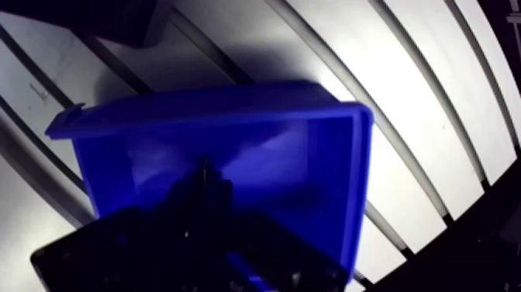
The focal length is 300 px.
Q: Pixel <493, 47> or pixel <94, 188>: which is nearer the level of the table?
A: pixel <493, 47>
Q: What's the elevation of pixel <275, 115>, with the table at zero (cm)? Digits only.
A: 8
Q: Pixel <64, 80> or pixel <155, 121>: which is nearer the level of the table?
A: pixel <64, 80>
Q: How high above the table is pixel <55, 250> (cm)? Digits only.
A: 11
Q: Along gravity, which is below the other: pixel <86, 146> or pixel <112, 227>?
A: pixel <86, 146>
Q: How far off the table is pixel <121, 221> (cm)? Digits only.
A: 9
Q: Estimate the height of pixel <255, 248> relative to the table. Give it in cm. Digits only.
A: 9
